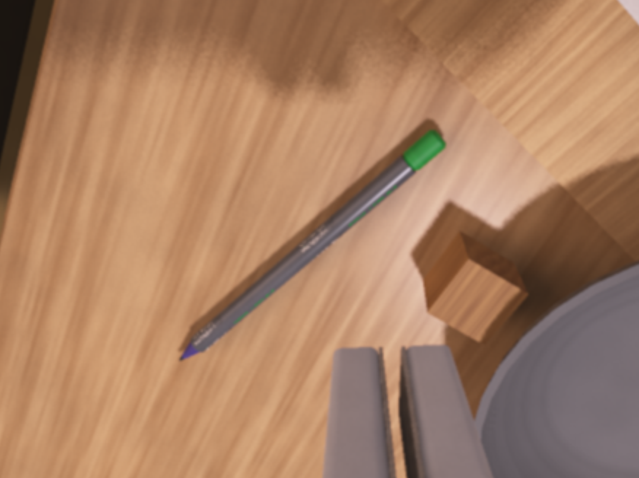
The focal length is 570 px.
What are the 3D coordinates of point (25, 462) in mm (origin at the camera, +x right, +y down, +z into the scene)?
(-130, 99, 255)

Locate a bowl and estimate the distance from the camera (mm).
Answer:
[612, 404], 206 mm

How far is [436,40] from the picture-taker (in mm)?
167

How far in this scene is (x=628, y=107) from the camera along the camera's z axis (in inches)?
6.63

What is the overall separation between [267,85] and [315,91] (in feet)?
0.05

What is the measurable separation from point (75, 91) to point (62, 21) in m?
0.02

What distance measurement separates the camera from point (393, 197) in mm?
189

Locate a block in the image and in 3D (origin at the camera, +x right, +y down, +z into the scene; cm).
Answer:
(473, 289), at (4.8, 1.6, 17.5)

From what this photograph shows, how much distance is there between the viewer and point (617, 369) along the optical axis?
20.0 centimetres

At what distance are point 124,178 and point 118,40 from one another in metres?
0.04

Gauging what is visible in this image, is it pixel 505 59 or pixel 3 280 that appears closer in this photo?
pixel 505 59

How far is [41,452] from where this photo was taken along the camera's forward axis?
251 mm

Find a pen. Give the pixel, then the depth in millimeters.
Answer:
(318, 241), 190 millimeters

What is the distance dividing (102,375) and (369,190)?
0.13 meters

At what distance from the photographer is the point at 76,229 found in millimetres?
205

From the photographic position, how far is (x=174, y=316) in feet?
0.71

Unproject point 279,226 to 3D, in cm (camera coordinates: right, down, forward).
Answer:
(-1.4, -0.4, 19.7)

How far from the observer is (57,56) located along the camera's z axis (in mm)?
182
